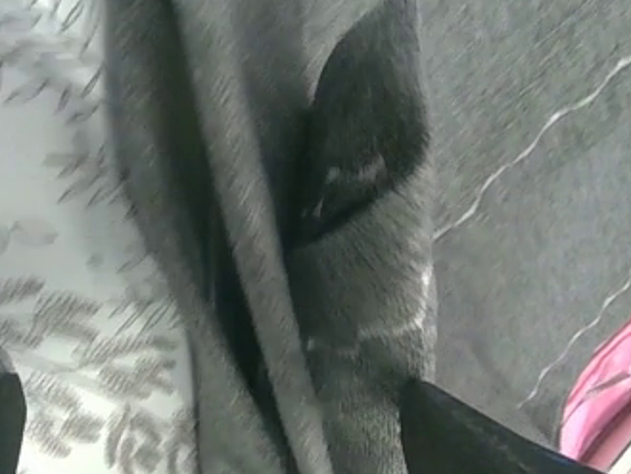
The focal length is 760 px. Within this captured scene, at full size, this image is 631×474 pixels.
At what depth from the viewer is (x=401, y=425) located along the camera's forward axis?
14.9cm

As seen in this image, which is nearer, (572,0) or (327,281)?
(327,281)

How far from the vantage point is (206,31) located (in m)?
0.134

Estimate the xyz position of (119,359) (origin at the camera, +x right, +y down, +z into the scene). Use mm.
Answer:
(-43, 27, 162)

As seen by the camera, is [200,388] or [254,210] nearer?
[254,210]

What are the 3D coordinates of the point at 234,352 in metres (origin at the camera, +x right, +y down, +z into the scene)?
(-0.019, 0.027, 0.174)

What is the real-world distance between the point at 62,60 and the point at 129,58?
0.042ft

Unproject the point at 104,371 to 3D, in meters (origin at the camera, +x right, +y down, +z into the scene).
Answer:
(-0.046, 0.029, 0.160)

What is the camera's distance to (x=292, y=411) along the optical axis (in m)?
0.168

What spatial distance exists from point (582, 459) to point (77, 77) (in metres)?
0.461

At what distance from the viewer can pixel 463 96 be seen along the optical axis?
202 mm

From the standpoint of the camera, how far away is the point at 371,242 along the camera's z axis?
0.476 feet

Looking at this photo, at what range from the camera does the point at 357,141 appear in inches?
5.80

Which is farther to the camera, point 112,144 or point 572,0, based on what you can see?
point 572,0

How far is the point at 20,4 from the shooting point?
0.364ft

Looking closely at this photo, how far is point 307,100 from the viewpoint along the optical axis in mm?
160

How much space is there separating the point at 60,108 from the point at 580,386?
1.115 feet

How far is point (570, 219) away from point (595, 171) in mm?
19

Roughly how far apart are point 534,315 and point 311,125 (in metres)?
0.187

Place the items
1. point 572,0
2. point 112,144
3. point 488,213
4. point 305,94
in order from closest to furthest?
point 112,144 < point 305,94 < point 572,0 < point 488,213

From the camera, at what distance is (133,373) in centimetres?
16.7

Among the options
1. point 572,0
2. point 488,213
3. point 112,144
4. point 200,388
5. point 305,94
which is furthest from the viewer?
point 488,213
